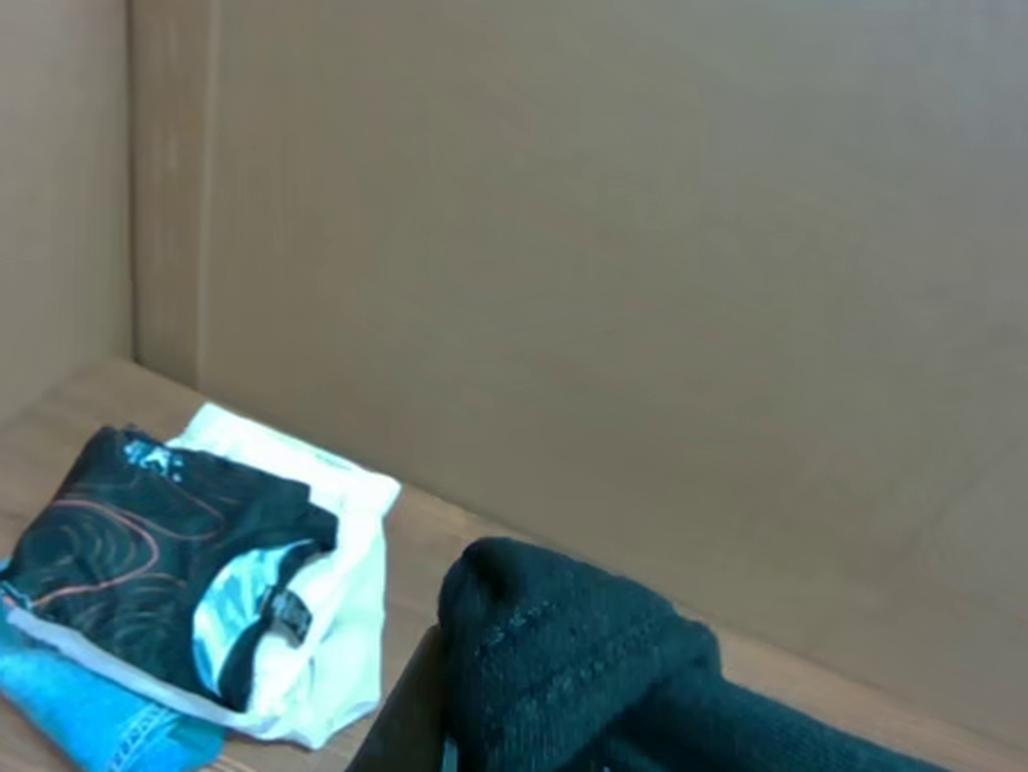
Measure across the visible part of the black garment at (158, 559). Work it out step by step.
Physical size ≈ 18.1 cm
Opposite edges: (116, 654), (205, 456)
Apparent size = √((205 − 116)² + (654 − 456)²) = 217 px
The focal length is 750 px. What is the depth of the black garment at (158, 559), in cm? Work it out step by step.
Depth = focal length × physical size / apparent size = 750 × 18.1 / 217 = 62.6 cm
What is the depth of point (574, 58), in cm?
59.4
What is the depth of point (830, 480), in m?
0.735
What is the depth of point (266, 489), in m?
0.672
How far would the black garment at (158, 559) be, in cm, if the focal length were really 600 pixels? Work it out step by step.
Depth = focal length × physical size / apparent size = 600 × 18.1 / 217 = 50.0 cm
